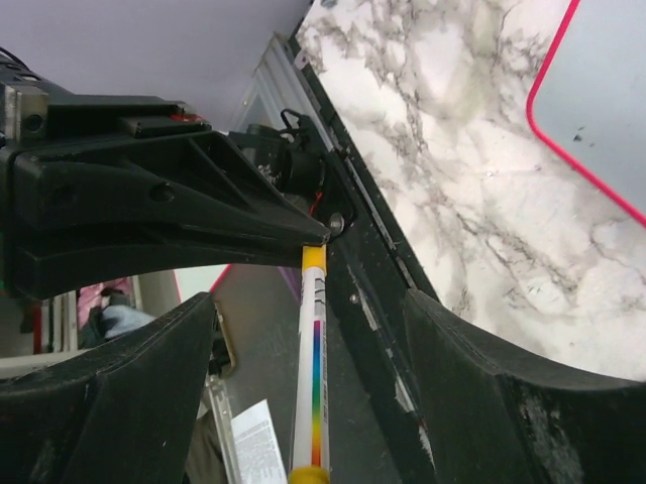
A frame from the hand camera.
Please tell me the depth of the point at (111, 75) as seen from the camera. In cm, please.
The depth is 63.1 centimetres.
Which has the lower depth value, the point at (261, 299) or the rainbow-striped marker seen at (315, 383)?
That's the rainbow-striped marker seen at (315, 383).
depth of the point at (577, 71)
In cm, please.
About 26.5 centimetres.
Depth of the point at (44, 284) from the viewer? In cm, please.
It's roughly 13.9 centimetres from the lens.
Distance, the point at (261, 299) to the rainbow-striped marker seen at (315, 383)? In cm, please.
approx 57.4 centimetres
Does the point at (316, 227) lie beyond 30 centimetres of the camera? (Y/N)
N
